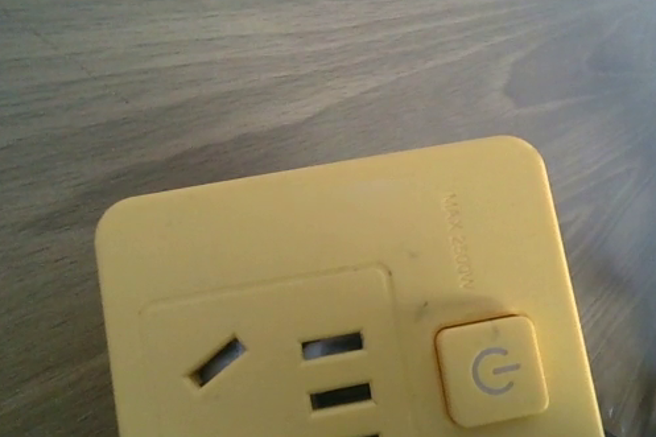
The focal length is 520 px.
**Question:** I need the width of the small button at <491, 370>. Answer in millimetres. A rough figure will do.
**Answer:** 13 mm

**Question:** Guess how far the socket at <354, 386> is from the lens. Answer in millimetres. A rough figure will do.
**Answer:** 67 mm

